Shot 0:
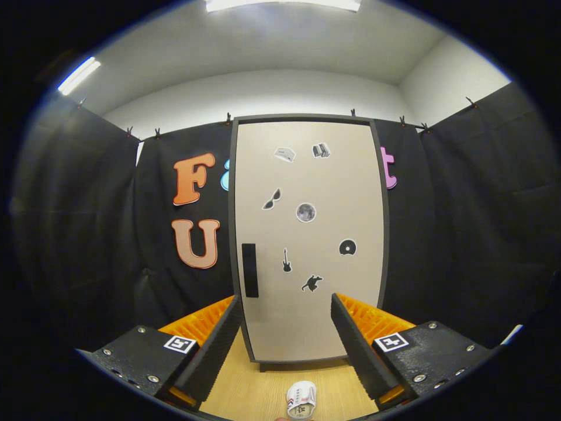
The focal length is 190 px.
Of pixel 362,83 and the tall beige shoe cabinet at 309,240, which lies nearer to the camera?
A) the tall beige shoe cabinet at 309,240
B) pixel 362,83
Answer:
A)
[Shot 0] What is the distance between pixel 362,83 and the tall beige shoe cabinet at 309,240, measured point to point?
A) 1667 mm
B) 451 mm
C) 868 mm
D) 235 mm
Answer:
A)
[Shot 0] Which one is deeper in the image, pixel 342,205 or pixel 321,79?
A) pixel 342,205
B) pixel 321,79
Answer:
B)
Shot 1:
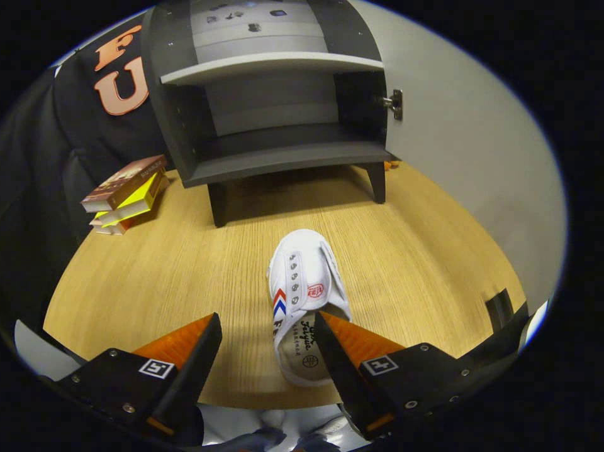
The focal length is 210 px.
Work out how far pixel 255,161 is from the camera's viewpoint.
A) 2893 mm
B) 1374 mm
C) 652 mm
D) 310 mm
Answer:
D)
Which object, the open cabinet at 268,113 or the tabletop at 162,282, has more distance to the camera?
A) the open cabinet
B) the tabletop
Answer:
A)
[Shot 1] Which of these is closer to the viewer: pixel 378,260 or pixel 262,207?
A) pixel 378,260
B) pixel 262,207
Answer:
A)
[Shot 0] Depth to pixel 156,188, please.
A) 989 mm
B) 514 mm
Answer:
A)
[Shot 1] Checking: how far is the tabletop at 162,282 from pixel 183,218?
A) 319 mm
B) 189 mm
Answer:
B)
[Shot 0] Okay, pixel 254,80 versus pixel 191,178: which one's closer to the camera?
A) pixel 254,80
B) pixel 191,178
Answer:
B)
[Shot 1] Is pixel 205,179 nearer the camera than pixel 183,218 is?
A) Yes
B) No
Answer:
A)
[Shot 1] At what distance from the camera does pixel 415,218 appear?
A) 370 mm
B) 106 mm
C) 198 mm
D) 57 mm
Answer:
A)
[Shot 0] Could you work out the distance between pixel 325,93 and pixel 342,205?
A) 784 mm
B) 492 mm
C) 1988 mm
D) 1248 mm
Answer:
D)
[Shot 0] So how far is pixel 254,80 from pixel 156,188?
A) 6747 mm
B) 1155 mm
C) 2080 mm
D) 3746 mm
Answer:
B)
